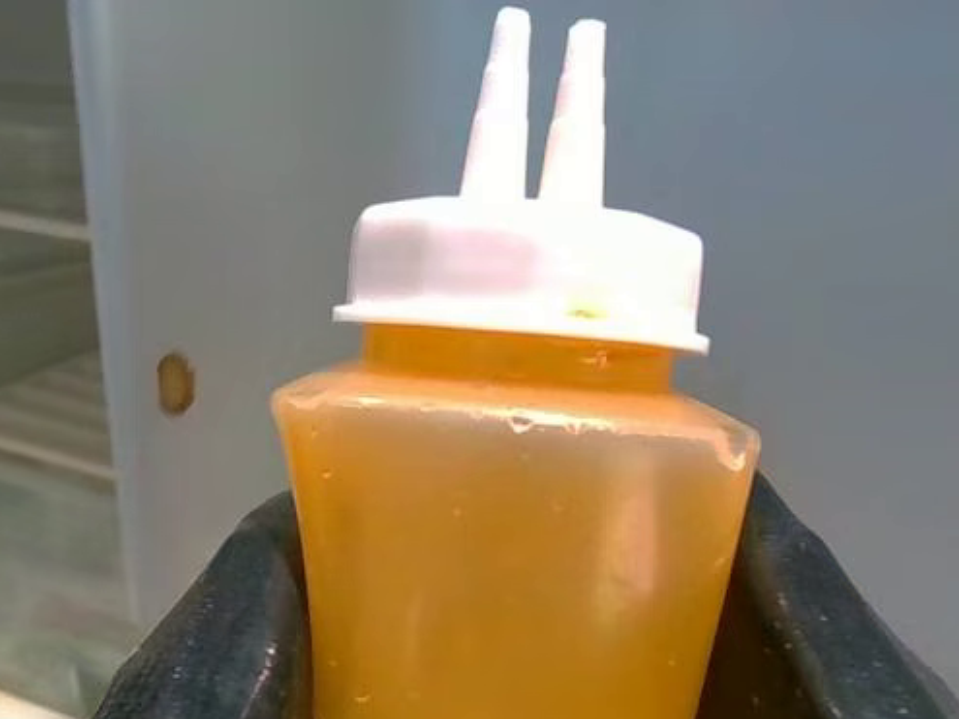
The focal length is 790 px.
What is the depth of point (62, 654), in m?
0.61
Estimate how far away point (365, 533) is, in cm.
6.6
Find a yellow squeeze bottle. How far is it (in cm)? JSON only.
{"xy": [522, 512], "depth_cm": 6.3}
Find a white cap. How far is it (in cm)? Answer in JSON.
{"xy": [556, 262], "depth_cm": 6.4}
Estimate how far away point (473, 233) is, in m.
0.07
